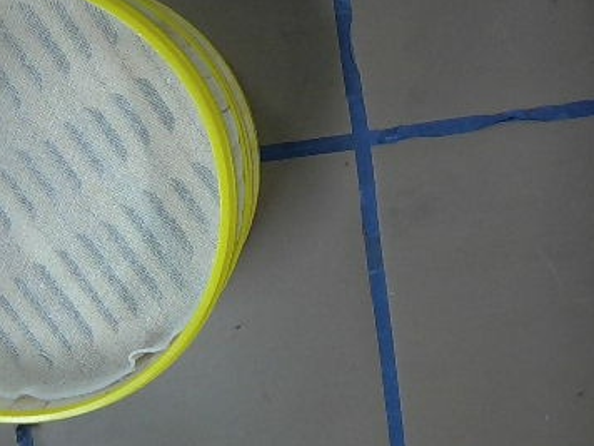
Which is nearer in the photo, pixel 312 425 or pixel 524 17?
pixel 524 17

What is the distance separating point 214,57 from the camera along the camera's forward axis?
1.406 ft

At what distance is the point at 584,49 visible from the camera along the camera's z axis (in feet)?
1.490

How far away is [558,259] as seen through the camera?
1.585 ft

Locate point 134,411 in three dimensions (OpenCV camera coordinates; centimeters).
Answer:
(-10.7, 12.4, 51.3)

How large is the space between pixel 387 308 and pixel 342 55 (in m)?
0.160

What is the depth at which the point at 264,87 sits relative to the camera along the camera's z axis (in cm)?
46.5

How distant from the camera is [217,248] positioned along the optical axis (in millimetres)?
361

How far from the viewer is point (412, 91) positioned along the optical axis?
463 mm

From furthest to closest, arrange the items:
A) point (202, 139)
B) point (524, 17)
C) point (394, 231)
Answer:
point (394, 231) > point (524, 17) > point (202, 139)

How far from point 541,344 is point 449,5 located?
0.725ft

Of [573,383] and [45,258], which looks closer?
[45,258]

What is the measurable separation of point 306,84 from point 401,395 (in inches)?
8.24

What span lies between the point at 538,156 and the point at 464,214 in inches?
2.23

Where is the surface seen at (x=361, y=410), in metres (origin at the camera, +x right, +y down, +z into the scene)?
(0.042, 0.123, 0.509)

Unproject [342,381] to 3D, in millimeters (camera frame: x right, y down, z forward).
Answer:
(30, 103, 505)

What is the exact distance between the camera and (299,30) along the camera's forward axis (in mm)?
457

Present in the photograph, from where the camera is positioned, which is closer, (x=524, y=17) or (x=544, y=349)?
(x=524, y=17)

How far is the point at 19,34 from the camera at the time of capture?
37.6 centimetres

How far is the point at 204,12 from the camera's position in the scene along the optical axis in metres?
0.456

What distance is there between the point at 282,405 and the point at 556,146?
23.9 cm

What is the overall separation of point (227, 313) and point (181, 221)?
4.67 inches

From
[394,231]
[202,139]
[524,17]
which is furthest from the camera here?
[394,231]
